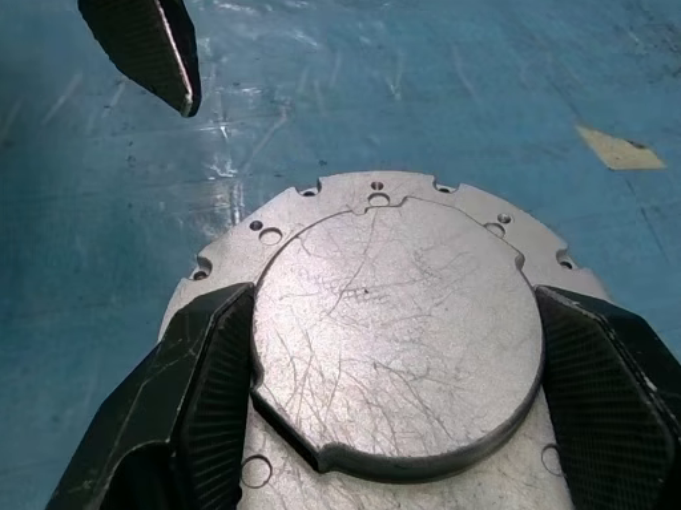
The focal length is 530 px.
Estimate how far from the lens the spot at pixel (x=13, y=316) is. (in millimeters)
Approximately 146mm.

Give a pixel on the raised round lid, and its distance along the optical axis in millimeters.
(x=394, y=339), 94mm

